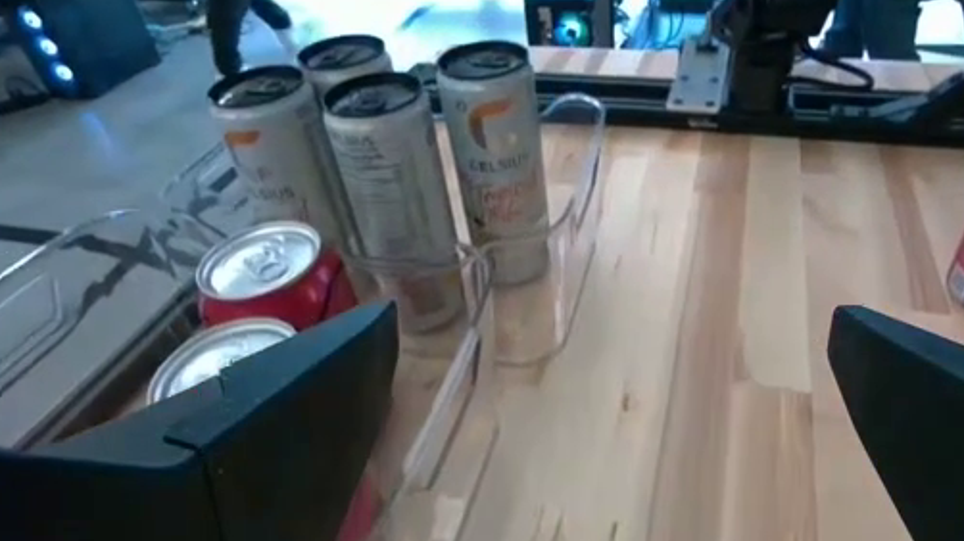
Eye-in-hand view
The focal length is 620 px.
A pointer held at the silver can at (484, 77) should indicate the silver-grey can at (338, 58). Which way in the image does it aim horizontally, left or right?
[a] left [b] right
[a]
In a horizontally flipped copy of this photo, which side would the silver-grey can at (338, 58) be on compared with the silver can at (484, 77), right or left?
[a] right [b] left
[a]
